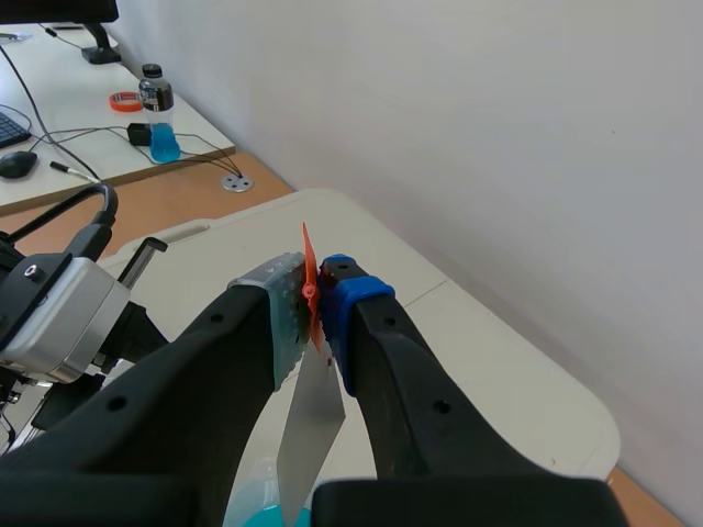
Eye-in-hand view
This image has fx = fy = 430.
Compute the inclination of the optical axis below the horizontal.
Around 44 deg
